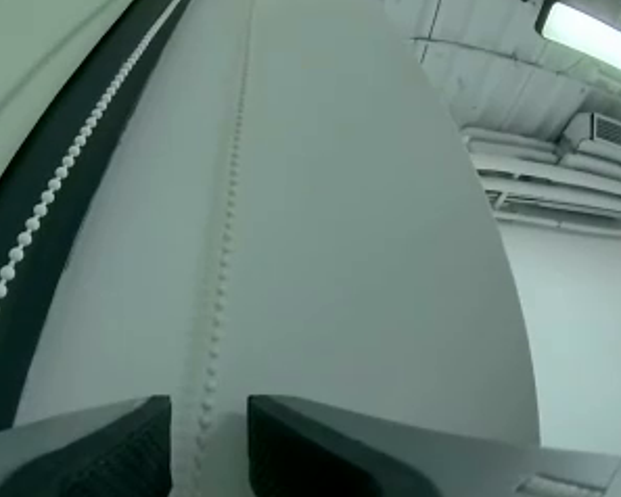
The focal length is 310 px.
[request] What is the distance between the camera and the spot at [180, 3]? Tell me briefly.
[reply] The depth is 0.257 m.
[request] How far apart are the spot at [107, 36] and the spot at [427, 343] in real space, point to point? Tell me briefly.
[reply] 0.289 m
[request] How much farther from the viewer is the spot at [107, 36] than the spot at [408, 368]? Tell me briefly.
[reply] About 0.044 m further away.
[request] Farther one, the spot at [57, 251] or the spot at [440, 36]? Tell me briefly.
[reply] The spot at [440, 36] sits farther back.
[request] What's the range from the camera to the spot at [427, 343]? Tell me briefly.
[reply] Roughly 0.143 m from the viewpoint.
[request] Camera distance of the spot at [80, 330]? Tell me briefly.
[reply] The camera is 0.109 m from the spot at [80, 330].
